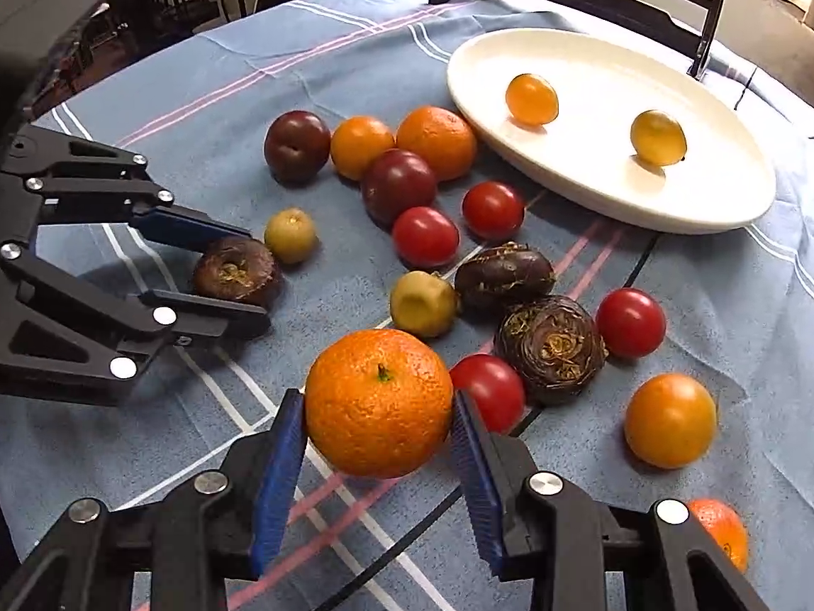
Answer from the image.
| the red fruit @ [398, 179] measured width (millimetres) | 37 |
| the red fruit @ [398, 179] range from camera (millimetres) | 205 |
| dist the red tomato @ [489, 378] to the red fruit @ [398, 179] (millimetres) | 107 |
